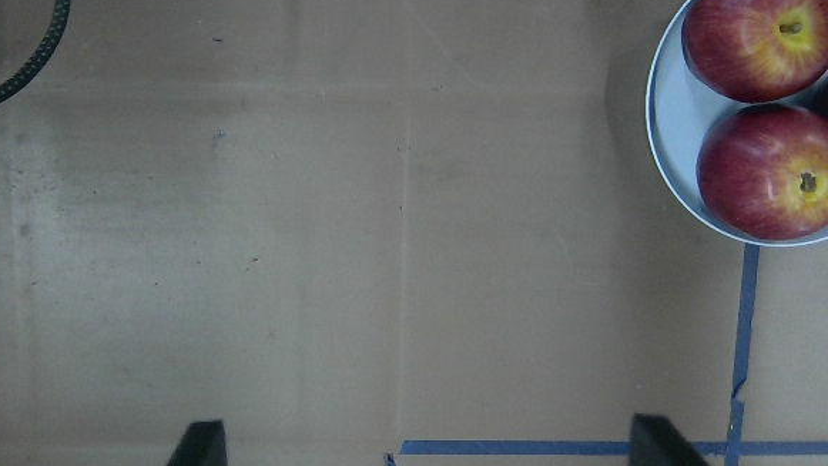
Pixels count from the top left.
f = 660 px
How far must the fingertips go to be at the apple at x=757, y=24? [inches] 12.2 inches
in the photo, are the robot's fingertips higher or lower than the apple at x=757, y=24 Lower
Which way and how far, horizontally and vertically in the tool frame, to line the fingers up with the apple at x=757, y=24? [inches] Right 7.5 inches / up 5.1 inches
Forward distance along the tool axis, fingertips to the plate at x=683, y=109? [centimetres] 26.9 centimetres
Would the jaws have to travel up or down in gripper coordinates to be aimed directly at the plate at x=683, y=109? Up
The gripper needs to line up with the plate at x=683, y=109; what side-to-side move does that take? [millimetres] Right 180 millimetres
